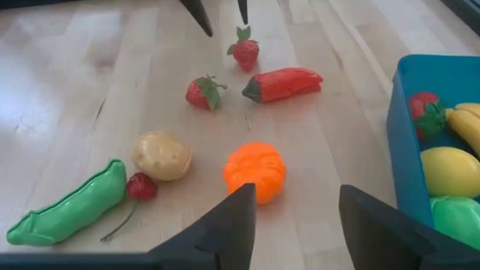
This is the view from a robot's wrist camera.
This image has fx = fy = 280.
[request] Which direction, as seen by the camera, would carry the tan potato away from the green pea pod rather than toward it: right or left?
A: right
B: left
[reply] A
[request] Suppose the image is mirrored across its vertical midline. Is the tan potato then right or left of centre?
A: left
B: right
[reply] B
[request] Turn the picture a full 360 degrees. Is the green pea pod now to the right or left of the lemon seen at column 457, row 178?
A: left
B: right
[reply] A
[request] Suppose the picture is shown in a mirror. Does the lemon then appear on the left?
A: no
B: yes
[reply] B
